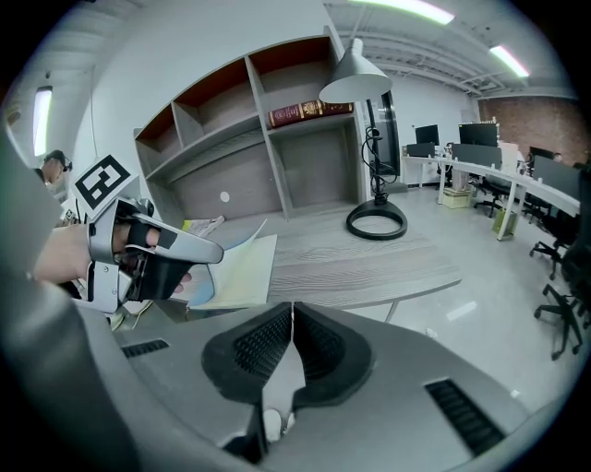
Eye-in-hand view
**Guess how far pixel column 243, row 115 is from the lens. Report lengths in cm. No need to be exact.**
42

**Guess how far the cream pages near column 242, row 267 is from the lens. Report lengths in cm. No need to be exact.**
28

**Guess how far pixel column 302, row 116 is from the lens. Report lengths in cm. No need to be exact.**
30

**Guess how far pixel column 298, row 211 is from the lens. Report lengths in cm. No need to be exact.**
52

